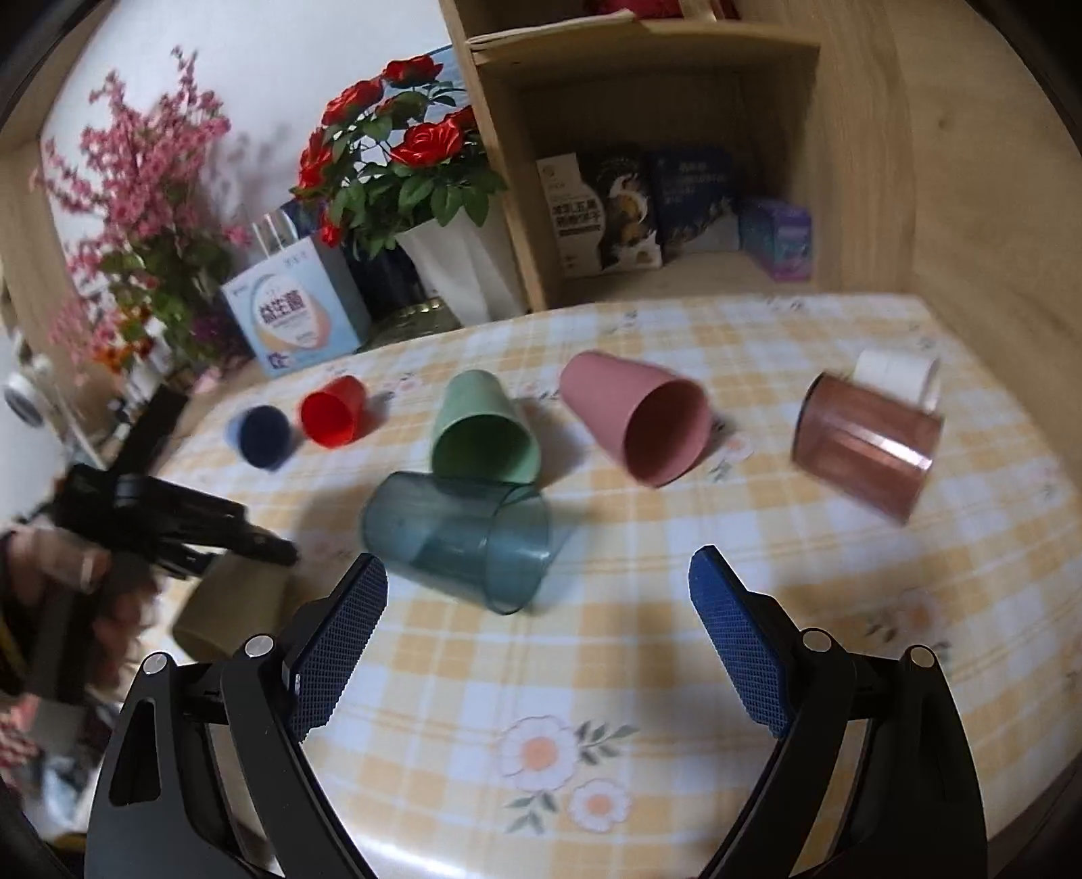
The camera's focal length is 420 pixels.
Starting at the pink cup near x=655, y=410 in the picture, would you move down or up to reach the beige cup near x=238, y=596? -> Down.
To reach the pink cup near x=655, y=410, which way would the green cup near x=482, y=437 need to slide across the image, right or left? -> Right.
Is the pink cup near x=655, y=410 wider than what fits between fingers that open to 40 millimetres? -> Yes.
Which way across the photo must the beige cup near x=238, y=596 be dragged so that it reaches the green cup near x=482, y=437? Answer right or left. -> Right.
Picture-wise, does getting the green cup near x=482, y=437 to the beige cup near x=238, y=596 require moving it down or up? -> Down.
